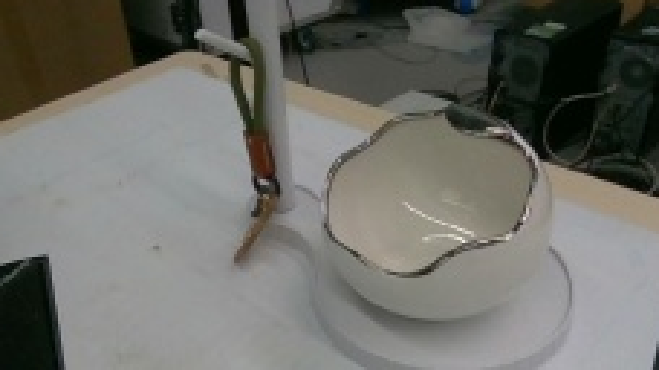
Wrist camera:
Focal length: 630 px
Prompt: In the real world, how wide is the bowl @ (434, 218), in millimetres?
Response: 125mm

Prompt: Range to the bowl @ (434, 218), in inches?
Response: 15.6in

